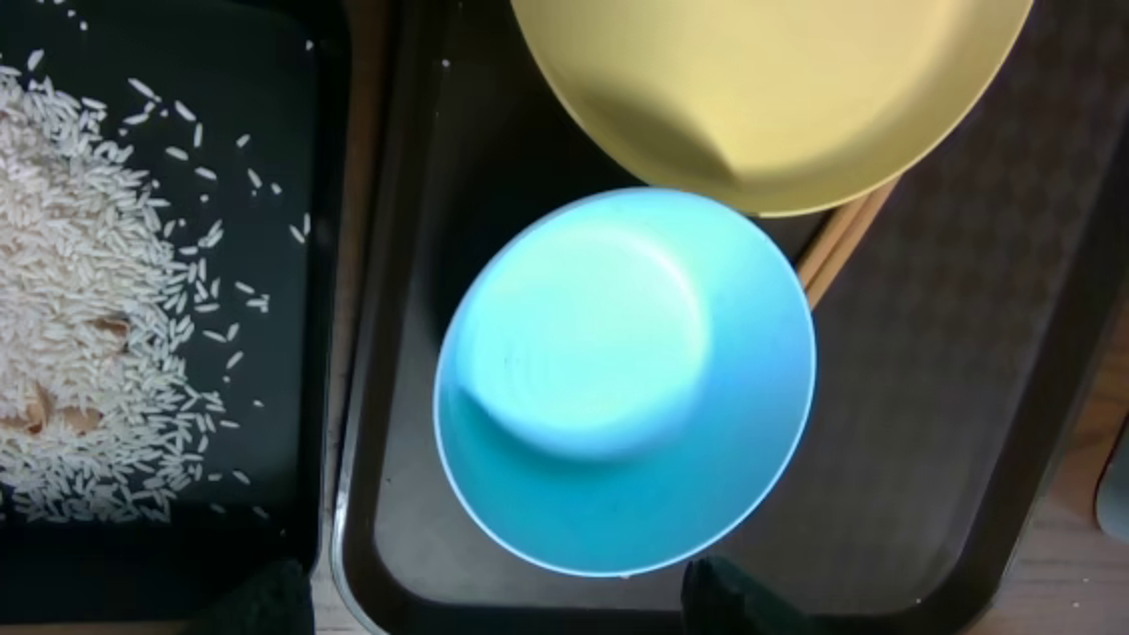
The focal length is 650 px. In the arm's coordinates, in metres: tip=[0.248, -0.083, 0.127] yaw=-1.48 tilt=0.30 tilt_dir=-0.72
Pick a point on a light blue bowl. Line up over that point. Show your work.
Light blue bowl: at (629, 357)
Spot straight below the gripper: (403, 363)
Error right in the picture ≈ 0.081 m
Error up in the picture ≈ 0.000 m
Picture right, in the arm's axes = (cos(yaw), sin(yaw)) = (cos(-1.48), sin(-1.48)) = (0.091, -0.996)
Picture up, in the arm's axes = (-sin(yaw), cos(yaw)) = (0.996, 0.091)
Move = error right · picture right + error up · picture up = 0.081 · (0.091, -0.996) + 0.000 · (0.996, 0.091) = (0.007, -0.081) m
Goal = tip + move = (0.248, -0.083) + (0.007, -0.081) = (0.255, -0.164) m
Length of the move = √(0.007² + (-0.081)²) = 0.081 m
Lined up already (within 0.02 m)? 0.081 ≥ 0.02, so no
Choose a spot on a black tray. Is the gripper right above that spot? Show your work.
Black tray: at (961, 317)
Spot straight below the gripper: (403, 363)
Error right in the picture ≈ 0.230 m
Error up in the picture ≈ 0.010 m
Picture right, in the arm's axes = (cos(yaw), sin(yaw)) = (cos(-1.48), sin(-1.48)) = (0.091, -0.996)
Picture up, in the arm's axes = (-sin(yaw), cos(yaw)) = (0.996, 0.091)
Move = error right · picture right + error up · picture up = 0.230 · (0.091, -0.996) + 0.010 · (0.996, 0.091) = (0.031, -0.228) m
Goal = tip + move = (0.248, -0.083) + (0.031, -0.228) = (0.279, -0.311) m
Length of the move = √(0.031² + (-0.228)²) = 0.230 m
Lined up (within 0.02 m)? 0.230 ≥ 0.02, so no
